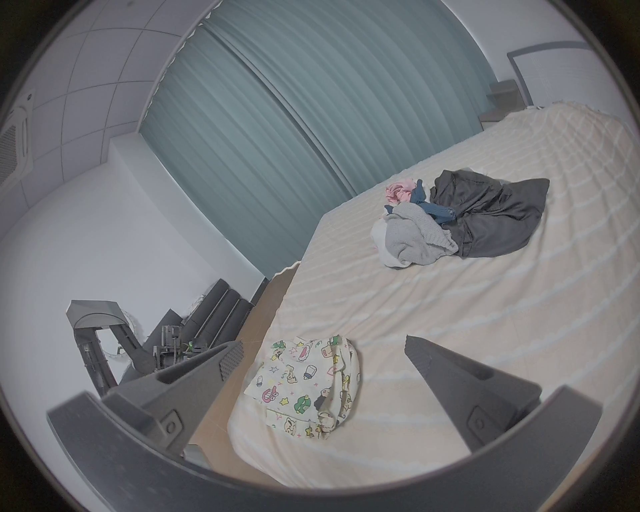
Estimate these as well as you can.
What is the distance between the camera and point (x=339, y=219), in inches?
Roughly 43.6 inches from the viewpoint.
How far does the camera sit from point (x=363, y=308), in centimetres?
44.1 centimetres, roughly.
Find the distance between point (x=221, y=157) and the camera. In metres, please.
Around 1.486 metres.
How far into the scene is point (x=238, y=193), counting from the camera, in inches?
Around 67.6 inches.
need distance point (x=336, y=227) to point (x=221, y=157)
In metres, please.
About 1.460 metres.
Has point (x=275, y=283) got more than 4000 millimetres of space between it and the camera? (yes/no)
No.
